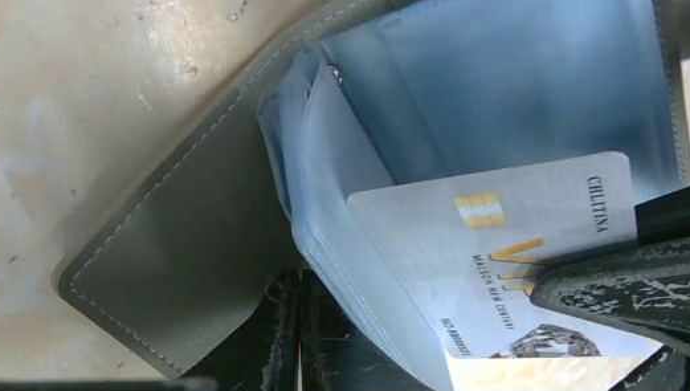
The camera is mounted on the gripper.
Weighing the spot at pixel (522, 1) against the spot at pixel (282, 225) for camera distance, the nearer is the spot at pixel (522, 1).
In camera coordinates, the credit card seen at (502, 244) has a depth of 12.9 centimetres.
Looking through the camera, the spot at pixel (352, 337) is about 9.8 centimetres away.
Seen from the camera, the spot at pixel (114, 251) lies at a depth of 12.5 centimetres.
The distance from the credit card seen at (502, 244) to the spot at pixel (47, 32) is 10.3 centimetres.
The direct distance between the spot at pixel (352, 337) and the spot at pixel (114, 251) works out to 6.1 centimetres.
